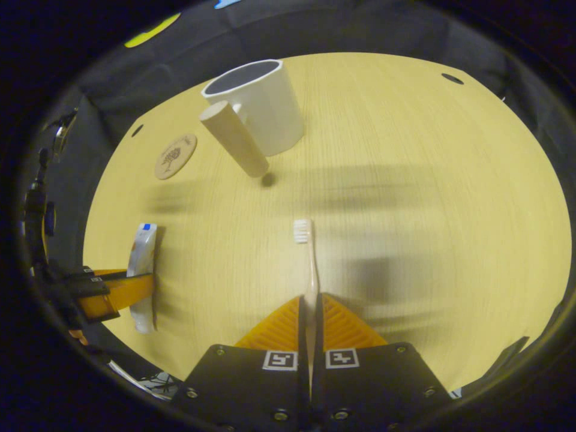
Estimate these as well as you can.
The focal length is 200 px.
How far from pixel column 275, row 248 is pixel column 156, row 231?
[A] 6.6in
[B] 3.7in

[A] 6.6in

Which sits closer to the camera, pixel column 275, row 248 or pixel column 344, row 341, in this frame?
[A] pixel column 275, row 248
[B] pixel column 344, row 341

[B] pixel column 344, row 341

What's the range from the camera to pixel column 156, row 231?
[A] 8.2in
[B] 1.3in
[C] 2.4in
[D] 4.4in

[A] 8.2in

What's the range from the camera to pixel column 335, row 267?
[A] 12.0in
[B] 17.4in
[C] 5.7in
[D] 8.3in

[C] 5.7in

